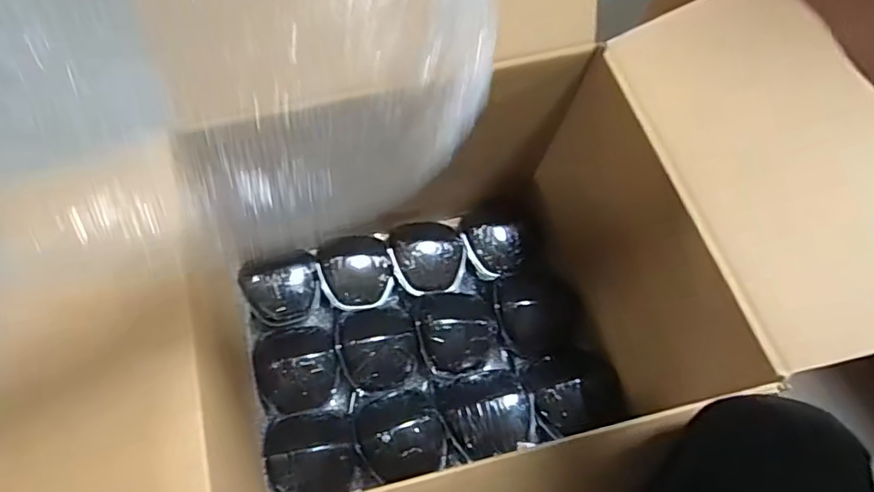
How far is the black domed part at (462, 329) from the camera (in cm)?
83.5
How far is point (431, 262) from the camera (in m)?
0.86
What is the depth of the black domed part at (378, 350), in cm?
82.5
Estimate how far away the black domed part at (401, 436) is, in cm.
76.7
